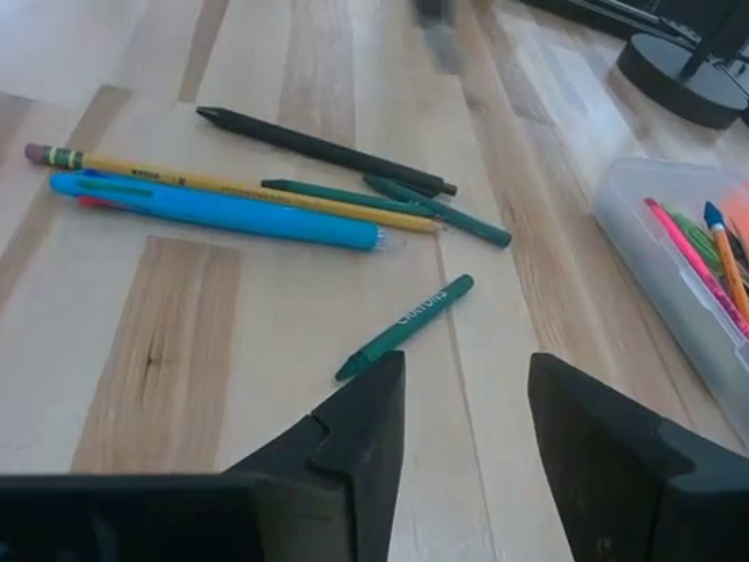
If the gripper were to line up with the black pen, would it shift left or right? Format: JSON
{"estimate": "left"}

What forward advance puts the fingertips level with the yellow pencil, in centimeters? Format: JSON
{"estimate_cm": 14.1}

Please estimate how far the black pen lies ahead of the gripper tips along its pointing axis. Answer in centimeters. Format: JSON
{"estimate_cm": 19.1}

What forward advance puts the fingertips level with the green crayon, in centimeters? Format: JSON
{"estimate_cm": 10.3}

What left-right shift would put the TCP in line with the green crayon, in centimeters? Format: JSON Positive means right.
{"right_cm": -1.7}

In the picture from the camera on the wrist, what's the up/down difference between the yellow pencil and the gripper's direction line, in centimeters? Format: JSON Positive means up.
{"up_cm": 1.5}

